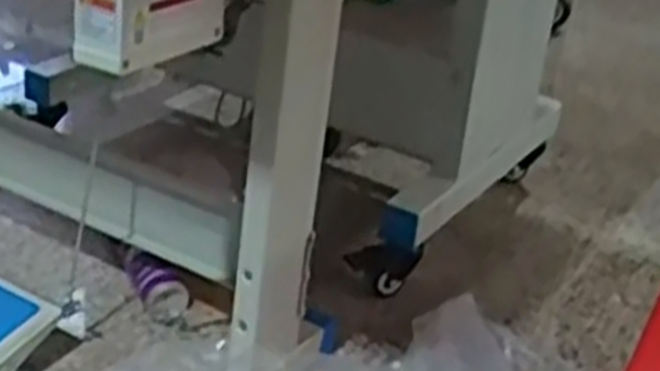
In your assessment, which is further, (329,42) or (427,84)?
(427,84)

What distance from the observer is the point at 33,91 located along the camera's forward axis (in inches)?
66.98

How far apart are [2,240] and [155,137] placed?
1.170 ft

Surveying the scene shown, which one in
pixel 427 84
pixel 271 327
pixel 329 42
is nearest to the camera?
pixel 329 42

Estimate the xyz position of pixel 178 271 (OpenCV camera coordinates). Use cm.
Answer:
(-19.8, 11.2, 139.1)

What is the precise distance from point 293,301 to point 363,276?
0.778ft

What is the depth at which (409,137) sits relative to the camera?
61.63 inches

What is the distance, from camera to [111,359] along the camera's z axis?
4.475 feet

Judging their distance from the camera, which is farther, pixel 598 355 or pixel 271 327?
pixel 598 355

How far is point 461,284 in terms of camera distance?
5.164 feet

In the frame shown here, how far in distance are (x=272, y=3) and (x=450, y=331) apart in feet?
1.589

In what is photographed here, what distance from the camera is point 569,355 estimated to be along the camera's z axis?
144.4 centimetres

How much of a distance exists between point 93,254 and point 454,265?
530mm

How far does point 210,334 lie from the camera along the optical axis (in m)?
1.422

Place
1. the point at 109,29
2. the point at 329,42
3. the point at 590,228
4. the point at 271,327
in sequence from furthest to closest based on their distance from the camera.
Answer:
1. the point at 590,228
2. the point at 271,327
3. the point at 329,42
4. the point at 109,29

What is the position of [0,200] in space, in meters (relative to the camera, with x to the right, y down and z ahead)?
(-0.501, 0.023, 1.606)

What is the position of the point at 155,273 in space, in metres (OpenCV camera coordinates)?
(-0.233, 0.118, 1.414)

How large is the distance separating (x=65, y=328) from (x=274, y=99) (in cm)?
58.8

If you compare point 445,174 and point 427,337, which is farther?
point 445,174

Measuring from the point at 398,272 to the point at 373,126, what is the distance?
0.225 meters

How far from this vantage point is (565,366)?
1.420m

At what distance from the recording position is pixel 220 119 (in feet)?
6.168

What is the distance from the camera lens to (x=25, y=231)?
157.6 cm
